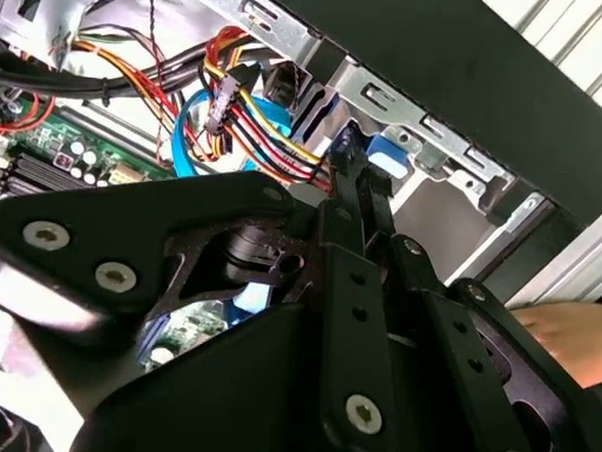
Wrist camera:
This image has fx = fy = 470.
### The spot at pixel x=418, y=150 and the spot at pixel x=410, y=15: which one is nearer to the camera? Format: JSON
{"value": "spot at pixel x=410, y=15"}

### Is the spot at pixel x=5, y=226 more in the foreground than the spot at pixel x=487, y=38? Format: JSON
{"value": true}

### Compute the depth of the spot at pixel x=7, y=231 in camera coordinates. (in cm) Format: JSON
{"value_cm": 6.7}

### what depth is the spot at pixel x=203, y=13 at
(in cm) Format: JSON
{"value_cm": 29.3}

